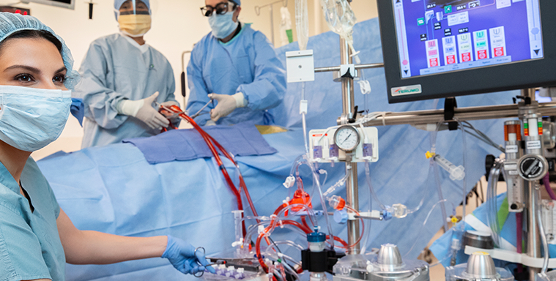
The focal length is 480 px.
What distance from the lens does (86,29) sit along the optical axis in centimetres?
448

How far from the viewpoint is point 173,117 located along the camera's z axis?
225cm

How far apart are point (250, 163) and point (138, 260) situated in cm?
57

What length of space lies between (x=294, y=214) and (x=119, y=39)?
59.8 inches

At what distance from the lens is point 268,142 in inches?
84.2

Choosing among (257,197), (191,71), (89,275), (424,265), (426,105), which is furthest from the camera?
(191,71)

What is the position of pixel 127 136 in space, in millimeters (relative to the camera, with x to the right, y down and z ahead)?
(-744, -20, 2345)

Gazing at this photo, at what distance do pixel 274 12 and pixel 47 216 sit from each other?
5.60 metres

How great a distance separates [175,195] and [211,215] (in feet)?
0.49

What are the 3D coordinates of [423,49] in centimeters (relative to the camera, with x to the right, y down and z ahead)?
(37, -23, 125)

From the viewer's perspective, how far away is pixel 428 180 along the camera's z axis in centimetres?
207

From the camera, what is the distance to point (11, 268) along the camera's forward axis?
2.48 ft

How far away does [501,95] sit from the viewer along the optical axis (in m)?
2.11

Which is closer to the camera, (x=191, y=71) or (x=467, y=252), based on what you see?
(x=467, y=252)

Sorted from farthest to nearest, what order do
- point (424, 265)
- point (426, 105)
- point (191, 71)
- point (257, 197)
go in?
point (191, 71) > point (426, 105) > point (257, 197) > point (424, 265)

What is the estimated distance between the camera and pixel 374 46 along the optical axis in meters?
2.49

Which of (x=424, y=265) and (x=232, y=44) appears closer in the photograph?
(x=424, y=265)

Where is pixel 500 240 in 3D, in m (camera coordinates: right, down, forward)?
(0.65, 0.29, 1.44)

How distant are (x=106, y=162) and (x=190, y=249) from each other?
52cm

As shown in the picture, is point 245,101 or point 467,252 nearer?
point 467,252

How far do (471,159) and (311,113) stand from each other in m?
0.79

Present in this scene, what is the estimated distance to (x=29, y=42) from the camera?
954 mm

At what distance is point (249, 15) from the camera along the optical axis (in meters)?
6.25
